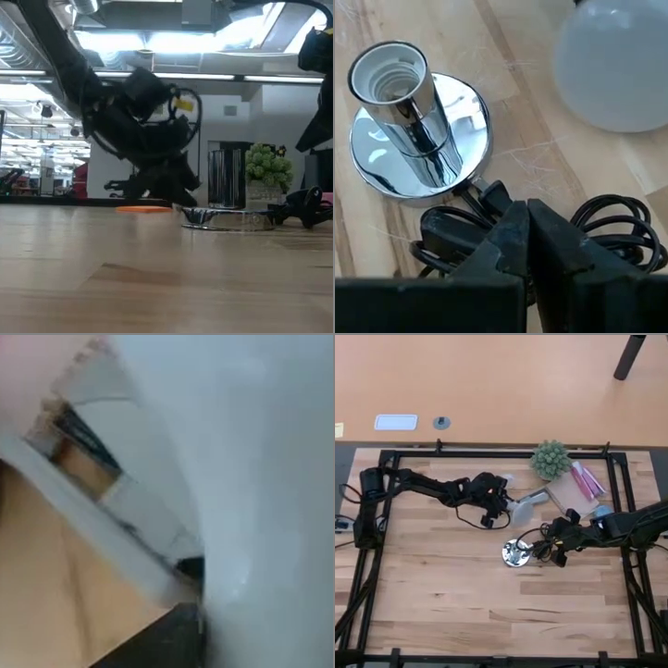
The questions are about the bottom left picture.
Camera-to-point at [205, 424] range (centimeters)? Roughly is fine.
Answer: Roughly 9 cm
Find the real distance, not the image one, between the point at [41, 450] and the point at [53, 362]. I need it in centimeters. Roughly is fine.
Answer: Roughly 6 cm
Of the point at [199, 648] and the point at [53, 362], which sits deeper in the scene?
Answer: The point at [53, 362]
Of the point at [41, 450] and the point at [307, 360], which lies nearer to the camera?
Answer: The point at [307, 360]
From this vantage point, how far off is the point at [152, 479] (centimeters)? Roughly is fine.
Answer: Roughly 15 cm
